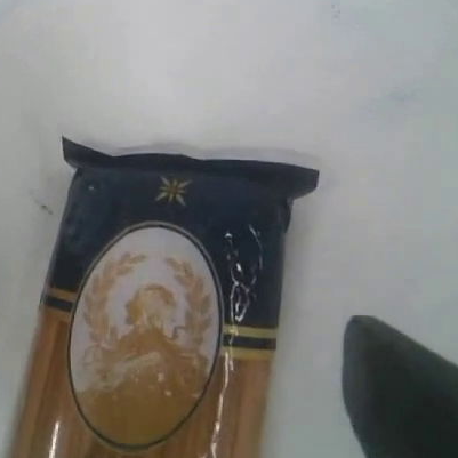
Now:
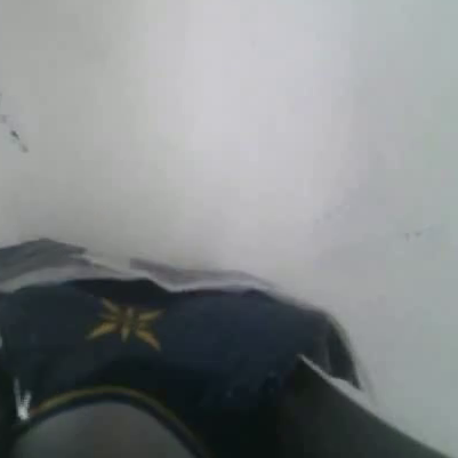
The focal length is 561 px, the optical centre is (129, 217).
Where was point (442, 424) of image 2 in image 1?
[349, 309]
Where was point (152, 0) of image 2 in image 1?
[102, 114]
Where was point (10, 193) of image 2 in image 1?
[45, 240]
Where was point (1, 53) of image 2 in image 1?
[25, 165]
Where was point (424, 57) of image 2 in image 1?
[267, 98]
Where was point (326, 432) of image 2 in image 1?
on the gripper
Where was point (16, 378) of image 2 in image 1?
on the gripper
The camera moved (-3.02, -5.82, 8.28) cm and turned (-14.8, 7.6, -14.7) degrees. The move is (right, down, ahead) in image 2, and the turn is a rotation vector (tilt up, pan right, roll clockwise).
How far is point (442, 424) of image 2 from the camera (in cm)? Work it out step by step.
Match in image 1: (349, 309)
Lens distortion: small
Corrected for the turn = (349, 309) rotated by (14.8, -7.6, 14.7) degrees = (254, 204)
Parallax in y = 204 - 424 = -220 px
Pixels from centre = 204 - 217 = -13 px
Depth = (focal length × move down - pixels from centre × move ahead) / parallax = (561 × (-5.82) - (-13) × 8.28) / (-220) = (-3265.02 - (-107.64)) / (-220) = -3157.38 / (-220) = 14.4 cm
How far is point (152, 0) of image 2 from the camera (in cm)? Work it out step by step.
Match in image 1: (102, 114)
Lens distortion: small
Corrected for the turn = (102, 114) rotated by (14.8, -7.6, 14.7) degrees = (71, -62)
Parallax in x = 71 - 152 = -81 px
Pixels from centre = 71 - 129 = -58 px
Depth = (focal length × move right - pixels from centre × move ahead) / parallax = (561 × (-3.02) - (-58) × 8.28) / (-81) = (-1694.22 - (-480.24)) / (-81) = -1213.98 / (-81) = 15.0 cm
